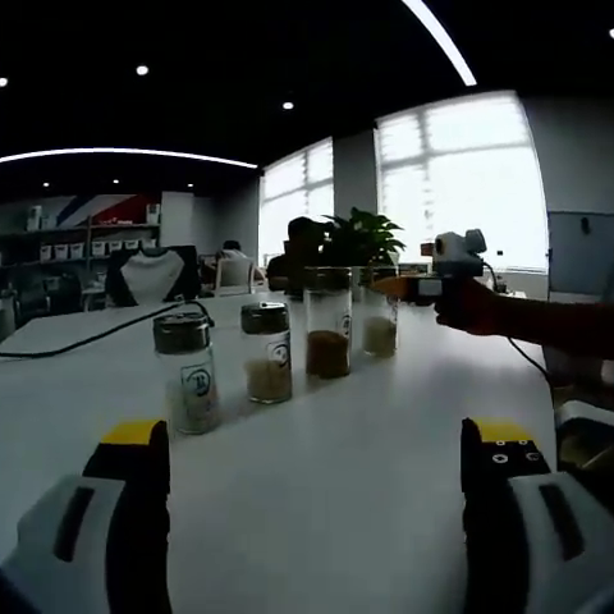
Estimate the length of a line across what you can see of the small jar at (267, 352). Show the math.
True span: about 3.8 cm
Opposite edges: (245, 354), (289, 351)
Apparent span = sqrt((289 - 245)^2 + (354 - 351)^2) = 44 px
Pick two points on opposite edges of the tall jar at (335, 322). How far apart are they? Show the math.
True span: about 4.8 cm
Opposite edges: (306, 322), (351, 322)
Apparent span = 351 - 306 = 45 px
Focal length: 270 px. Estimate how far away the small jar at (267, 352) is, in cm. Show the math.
Distance = focal length * true span / apparent span = 270 * 3.8 / 44 = 23.3 cm
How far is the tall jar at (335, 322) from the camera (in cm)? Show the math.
Distance = focal length * true span / apparent span = 270 * 4.8 / 45 = 28.8 cm
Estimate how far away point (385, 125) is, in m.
2.488
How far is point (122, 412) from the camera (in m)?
0.183
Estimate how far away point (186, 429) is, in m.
0.171
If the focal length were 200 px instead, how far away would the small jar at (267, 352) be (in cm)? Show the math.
Distance = focal length * true span / apparent span = 200 * 3.8 / 44 = 17.3 cm
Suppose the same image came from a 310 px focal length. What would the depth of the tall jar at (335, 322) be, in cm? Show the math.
Distance = focal length * true span / apparent span = 310 * 4.8 / 45 = 33.1 cm
